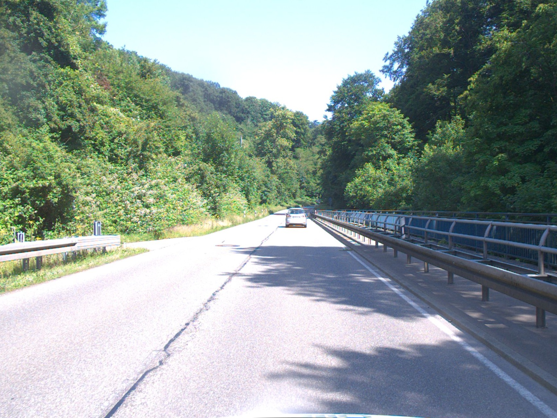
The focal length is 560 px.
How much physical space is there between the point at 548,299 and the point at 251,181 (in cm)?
7309

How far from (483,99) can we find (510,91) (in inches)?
68.7

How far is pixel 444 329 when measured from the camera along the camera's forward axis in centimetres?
640

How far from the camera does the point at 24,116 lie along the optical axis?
27215 mm

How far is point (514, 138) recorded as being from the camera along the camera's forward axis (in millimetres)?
38470

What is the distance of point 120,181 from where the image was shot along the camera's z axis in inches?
1222

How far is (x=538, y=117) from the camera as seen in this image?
38488 mm

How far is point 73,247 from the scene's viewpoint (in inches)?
652

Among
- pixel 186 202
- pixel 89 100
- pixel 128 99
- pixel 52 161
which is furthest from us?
pixel 128 99

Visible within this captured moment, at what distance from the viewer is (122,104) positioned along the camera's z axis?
40440 millimetres

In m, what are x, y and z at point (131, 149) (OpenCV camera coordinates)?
(-8.47, -3.24, 32.62)

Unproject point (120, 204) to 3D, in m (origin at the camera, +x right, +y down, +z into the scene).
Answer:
(-8.07, -0.19, 29.09)

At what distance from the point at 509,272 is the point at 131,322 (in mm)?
4693

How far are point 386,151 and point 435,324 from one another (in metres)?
70.4

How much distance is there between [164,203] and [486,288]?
2427 centimetres

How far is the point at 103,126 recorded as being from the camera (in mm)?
32652

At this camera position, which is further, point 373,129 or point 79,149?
point 373,129

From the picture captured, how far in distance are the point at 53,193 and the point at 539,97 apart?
31.9 meters

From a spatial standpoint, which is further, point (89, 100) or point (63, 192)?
point (89, 100)

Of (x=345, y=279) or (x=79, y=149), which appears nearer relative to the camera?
(x=345, y=279)

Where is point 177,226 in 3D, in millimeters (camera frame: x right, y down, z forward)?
(-5351, 864, 29842)

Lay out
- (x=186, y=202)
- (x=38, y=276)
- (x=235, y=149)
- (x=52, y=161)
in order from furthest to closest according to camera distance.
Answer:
(x=235, y=149)
(x=186, y=202)
(x=52, y=161)
(x=38, y=276)

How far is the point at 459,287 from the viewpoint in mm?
9069
